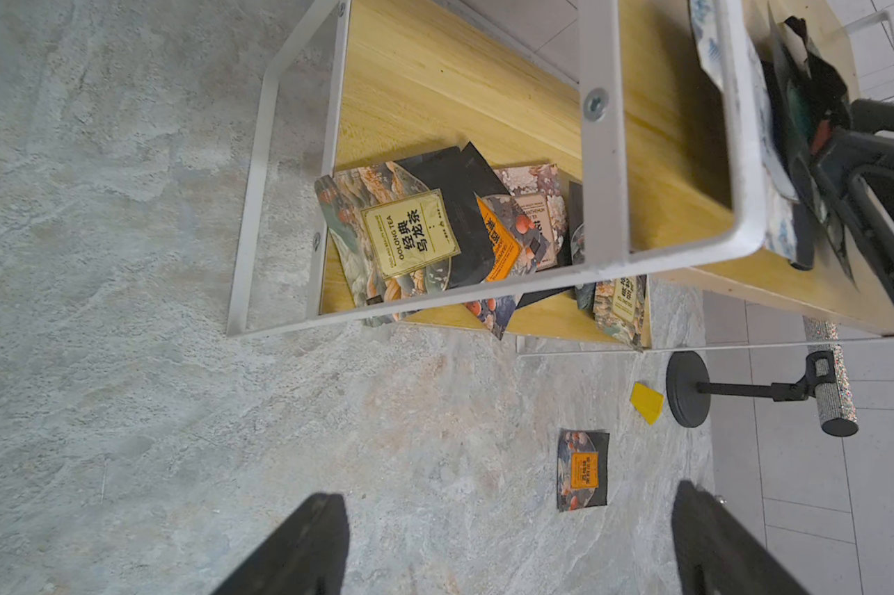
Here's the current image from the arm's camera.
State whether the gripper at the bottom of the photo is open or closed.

Open

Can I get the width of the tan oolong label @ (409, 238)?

4.4 cm

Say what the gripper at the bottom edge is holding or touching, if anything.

It doesn't appear to be holding or touching anything.

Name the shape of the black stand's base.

Round, like a disc

